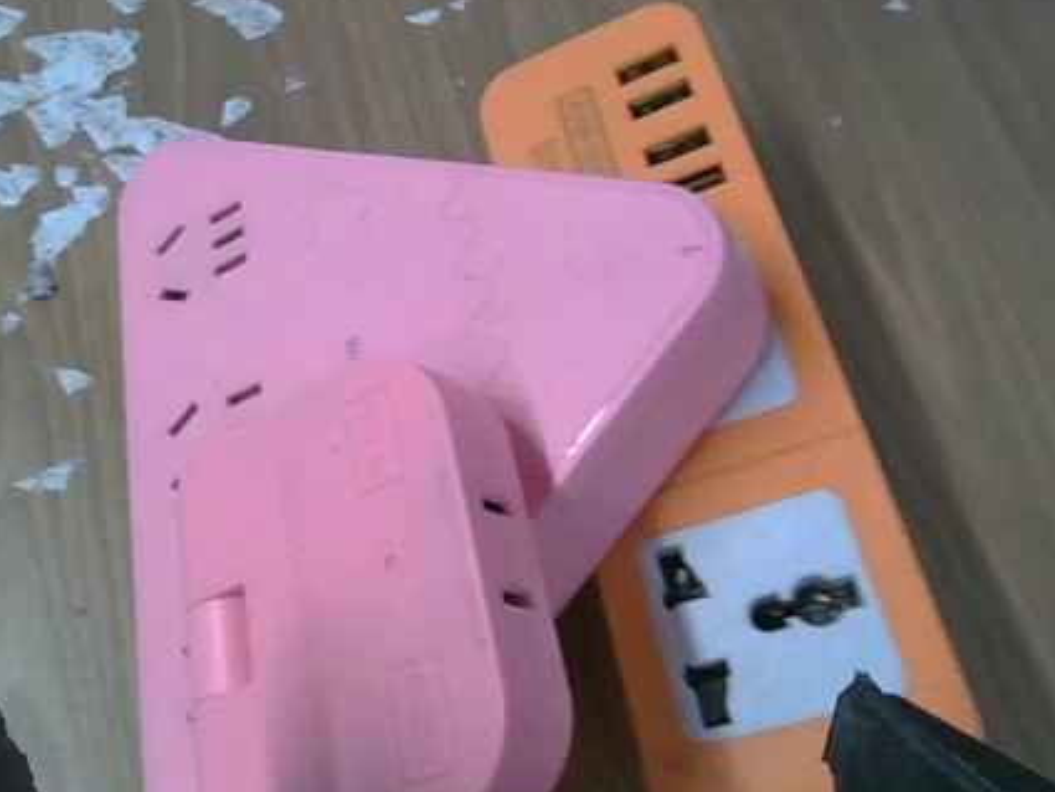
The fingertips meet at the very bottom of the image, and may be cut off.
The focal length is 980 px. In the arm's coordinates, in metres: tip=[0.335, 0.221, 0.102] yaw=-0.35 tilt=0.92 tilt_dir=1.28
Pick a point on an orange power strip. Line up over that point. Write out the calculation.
Orange power strip: pixel (760, 619)
Going straight down, the gripper lands at: (446, 778)
Gap right in the image ~ 0.048 m
Gap up in the image ~ 0.027 m
Image right, in the arm's axes = (cos(yaw), sin(yaw)) = (cos(-0.35), sin(-0.35)) = (0.939, -0.343)
Image up, in the arm's axes = (-sin(yaw), cos(yaw)) = (0.343, 0.939)
Move = gap right * image right + gap up * image up = 0.048 * (0.939, -0.343) + 0.027 * (0.343, 0.939) = (0.054, 0.009) m
New position = tip + move = (0.335, 0.221) + (0.054, 0.009) = (0.389, 0.230) m
Distance to move = sqrt(0.054**2 + 0.009**2) = 0.055 m
Lined up before moving (within 0.02 m)? 0.055 >= 0.02, so no
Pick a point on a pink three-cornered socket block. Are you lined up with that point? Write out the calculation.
Pink three-cornered socket block: pixel (450, 296)
Going straight down, the gripper lands at: (446, 778)
Gap right in the image ~ 0.001 m
Gap up in the image ~ 0.077 m
Image right, in the arm's axes = (cos(yaw), sin(yaw)) = (cos(-0.35), sin(-0.35)) = (0.939, -0.343)
Image up, in the arm's axes = (-sin(yaw), cos(yaw)) = (0.343, 0.939)
Move = gap right * image right + gap up * image up = 0.001 * (0.939, -0.343) + 0.077 * (0.343, 0.939) = (0.027, 0.072) m
New position = tip + move = (0.335, 0.221) + (0.027, 0.072) = (0.362, 0.293) m
Distance to move = sqrt(0.027**2 + 0.072**2) = 0.077 m
Lined up (within 0.02 m)? 0.077 >= 0.02, so no
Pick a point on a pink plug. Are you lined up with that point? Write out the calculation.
Pink plug: pixel (351, 619)
Going straight down, the gripper lands at: (446, 778)
Gap right in the image ~ -0.012 m
Gap up in the image ~ 0.021 m
Image right, in the arm's axes = (cos(yaw), sin(yaw)) = (cos(-0.35), sin(-0.35)) = (0.939, -0.343)
Image up, in the arm's axes = (-sin(yaw), cos(yaw)) = (0.343, 0.939)
Move = gap right * image right + gap up * image up = -0.012 * (0.939, -0.343) + 0.021 * (0.343, 0.939) = (-0.004, 0.024) m
New position = tip + move = (0.335, 0.221) + (-0.004, 0.024) = (0.331, 0.245) m
Distance to move = sqrt((-0.004)**2 + 0.024**2) = 0.024 m
Lined up (within 0.02 m)? 0.024 >= 0.02, so no
